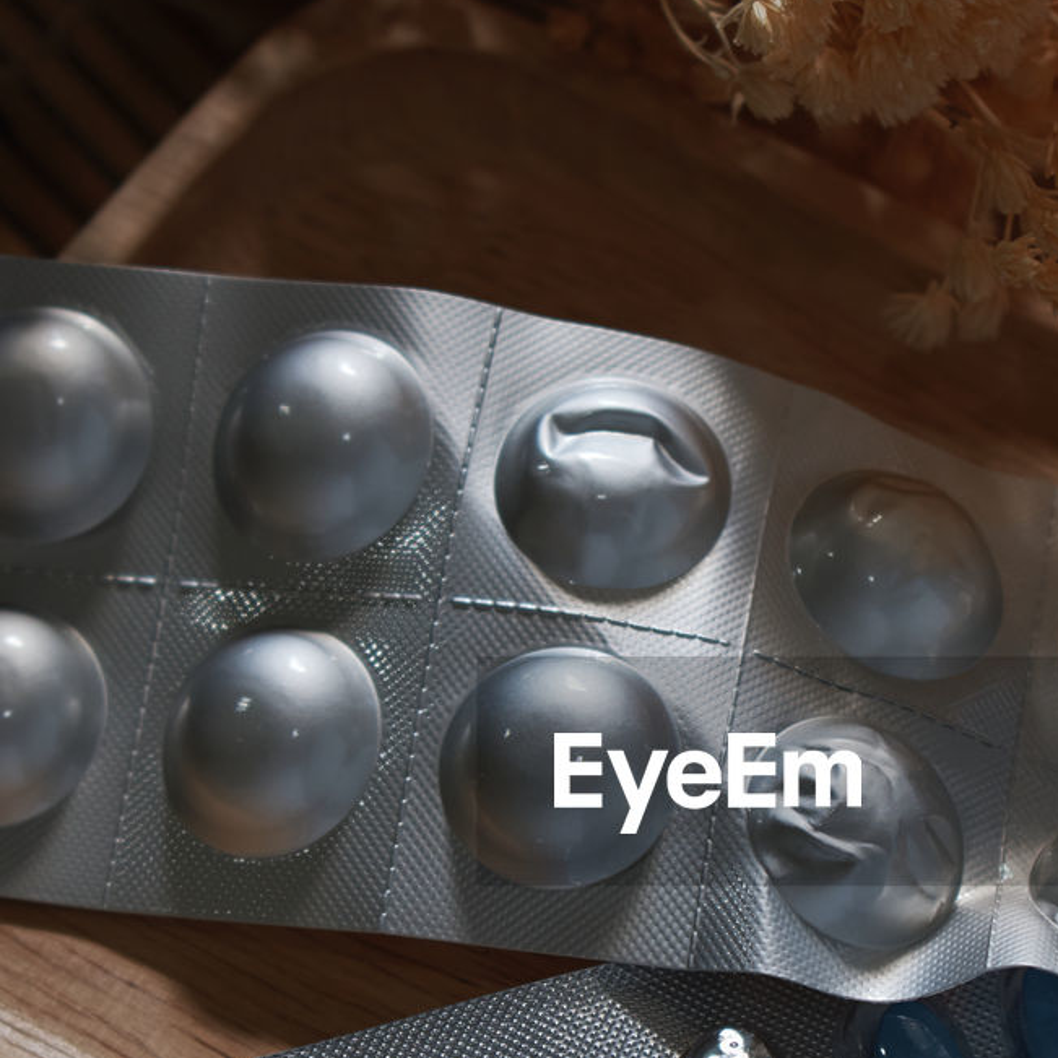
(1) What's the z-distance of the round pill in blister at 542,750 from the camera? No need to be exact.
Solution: 17 cm
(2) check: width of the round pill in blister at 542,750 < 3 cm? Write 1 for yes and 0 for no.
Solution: 1
